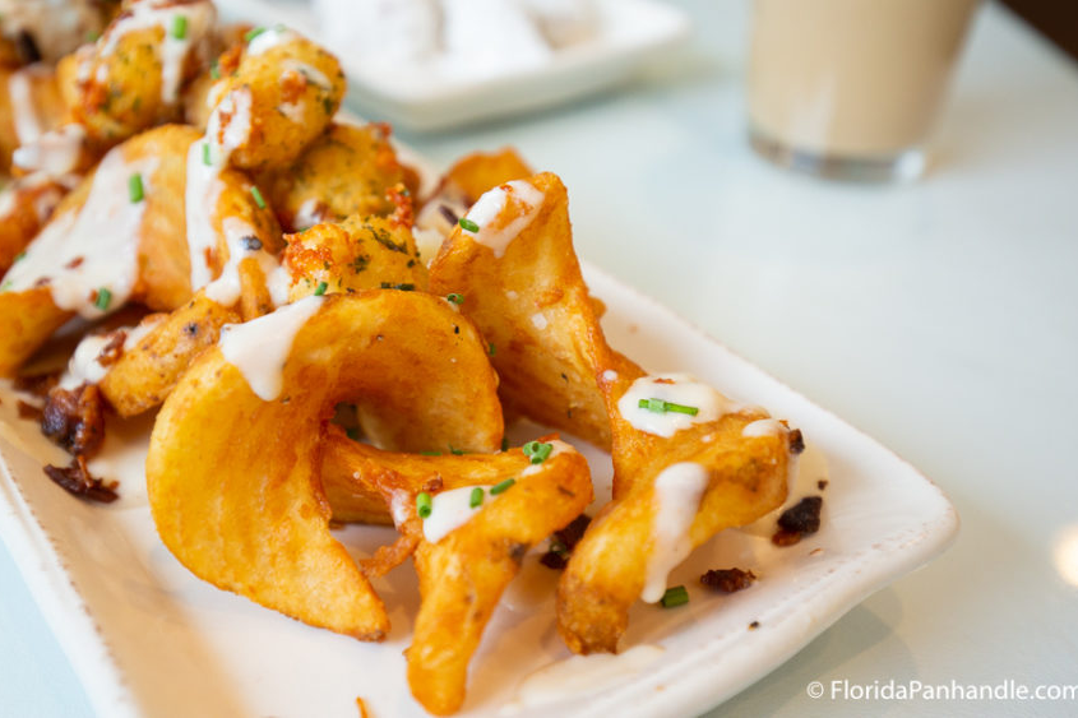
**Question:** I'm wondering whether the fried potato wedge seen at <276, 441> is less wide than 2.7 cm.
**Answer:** No

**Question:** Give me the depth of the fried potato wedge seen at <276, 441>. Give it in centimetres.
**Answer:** Around 26.6 cm

